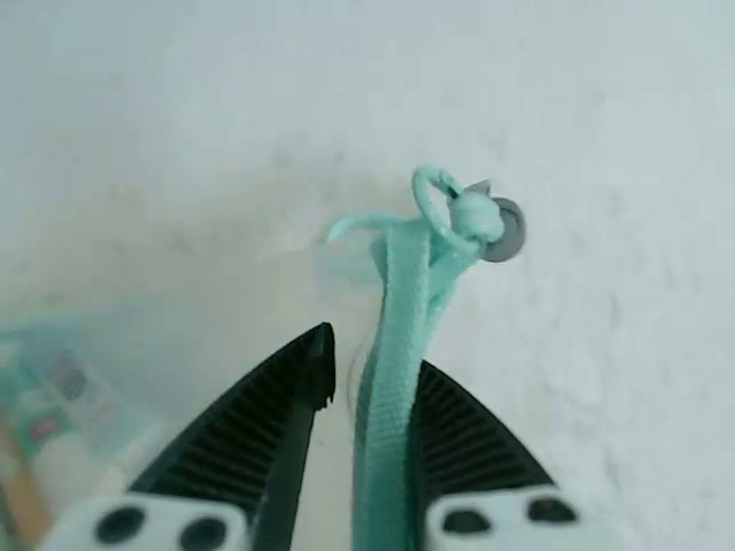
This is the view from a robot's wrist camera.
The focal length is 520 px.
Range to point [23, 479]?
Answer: In camera coordinates, point [23, 479] has a depth of 194 millimetres.
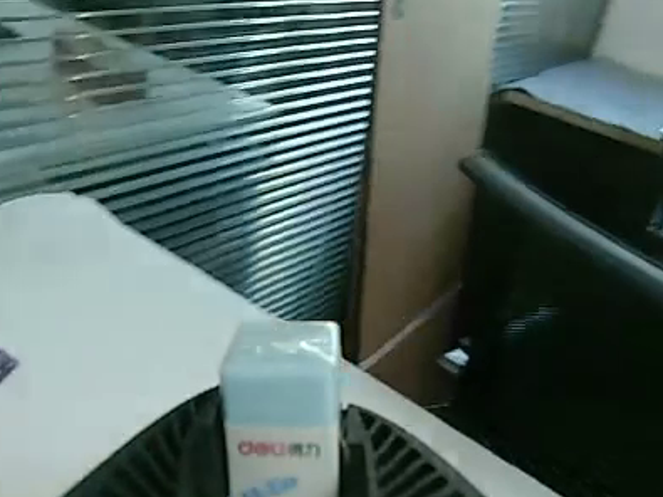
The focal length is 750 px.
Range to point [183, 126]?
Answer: In camera coordinates, point [183, 126] has a depth of 1010 millimetres.
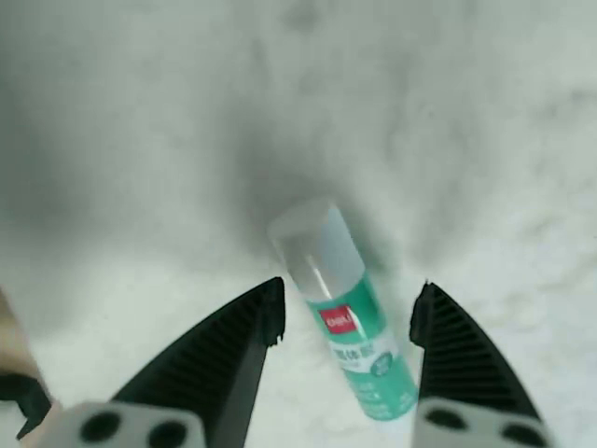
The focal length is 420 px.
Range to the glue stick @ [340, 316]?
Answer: In camera coordinates, the glue stick @ [340, 316] has a depth of 137 millimetres.
